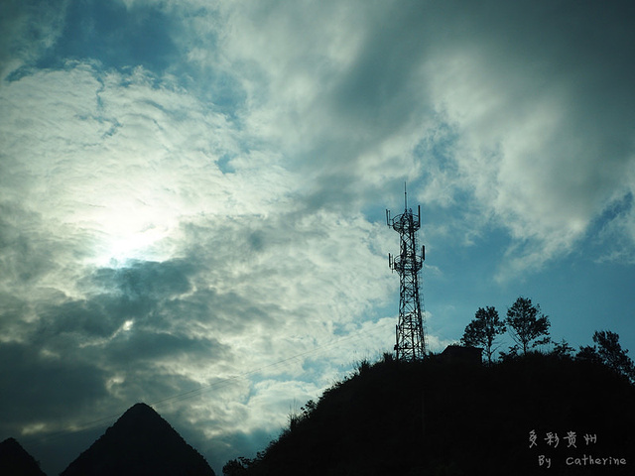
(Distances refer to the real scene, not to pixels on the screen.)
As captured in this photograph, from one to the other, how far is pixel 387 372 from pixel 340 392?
14.4 ft

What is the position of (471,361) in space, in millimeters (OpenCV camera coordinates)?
(11908, 9534, 31000)

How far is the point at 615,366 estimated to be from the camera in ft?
154

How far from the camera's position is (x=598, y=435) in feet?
73.3

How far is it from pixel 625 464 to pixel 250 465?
2541cm

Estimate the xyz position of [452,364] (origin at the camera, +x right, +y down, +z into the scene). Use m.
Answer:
(10.08, 9.42, 29.91)

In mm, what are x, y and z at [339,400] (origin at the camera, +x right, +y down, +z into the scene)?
(1700, 12350, 30578)

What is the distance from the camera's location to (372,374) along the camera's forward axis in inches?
1219

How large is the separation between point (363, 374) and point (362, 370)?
2.67 feet

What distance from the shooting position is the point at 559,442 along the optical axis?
21.8m

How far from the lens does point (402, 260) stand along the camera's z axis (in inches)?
1531

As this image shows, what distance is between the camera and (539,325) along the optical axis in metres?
45.5

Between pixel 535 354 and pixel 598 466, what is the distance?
9.97m

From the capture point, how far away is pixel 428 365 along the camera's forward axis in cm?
3006

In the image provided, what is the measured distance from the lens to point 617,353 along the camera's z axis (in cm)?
4859

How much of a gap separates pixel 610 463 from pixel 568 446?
1880 millimetres

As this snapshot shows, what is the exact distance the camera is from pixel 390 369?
3070 centimetres
